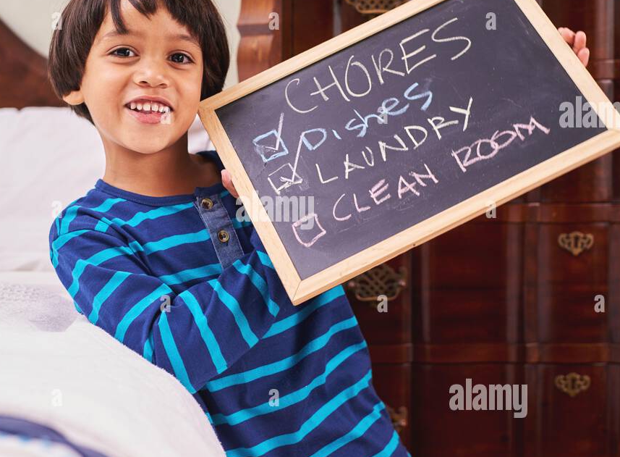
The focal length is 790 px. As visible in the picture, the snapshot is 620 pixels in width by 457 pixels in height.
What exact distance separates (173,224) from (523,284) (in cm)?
81

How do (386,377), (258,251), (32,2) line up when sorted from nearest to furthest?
(258,251)
(386,377)
(32,2)

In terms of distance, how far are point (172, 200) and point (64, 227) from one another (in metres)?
0.14

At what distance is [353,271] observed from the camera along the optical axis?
0.89 m

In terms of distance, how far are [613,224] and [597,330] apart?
0.67 feet

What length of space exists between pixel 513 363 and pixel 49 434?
1.10 metres

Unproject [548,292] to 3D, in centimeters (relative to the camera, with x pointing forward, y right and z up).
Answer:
(154, 46, -12)

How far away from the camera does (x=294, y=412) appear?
975 mm

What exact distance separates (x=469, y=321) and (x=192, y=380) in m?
0.81

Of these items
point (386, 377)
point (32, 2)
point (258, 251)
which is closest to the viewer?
point (258, 251)

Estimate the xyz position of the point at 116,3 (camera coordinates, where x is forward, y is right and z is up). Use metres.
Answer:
(0.93, -0.23, 0.27)

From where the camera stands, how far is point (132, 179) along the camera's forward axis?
3.27ft

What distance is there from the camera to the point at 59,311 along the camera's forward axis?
1082 millimetres

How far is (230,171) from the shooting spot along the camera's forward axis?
3.09 feet

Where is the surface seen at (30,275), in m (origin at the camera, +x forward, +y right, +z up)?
(1.36, -0.49, -0.08)

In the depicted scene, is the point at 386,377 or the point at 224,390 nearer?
the point at 224,390

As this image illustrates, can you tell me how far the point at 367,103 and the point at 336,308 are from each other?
0.89 ft

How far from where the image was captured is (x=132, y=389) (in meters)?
0.74

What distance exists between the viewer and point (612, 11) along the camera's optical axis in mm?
1494

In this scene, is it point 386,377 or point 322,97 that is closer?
point 322,97

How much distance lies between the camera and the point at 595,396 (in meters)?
1.56

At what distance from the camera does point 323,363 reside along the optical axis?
1.01m

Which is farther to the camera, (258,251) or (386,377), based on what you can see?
(386,377)
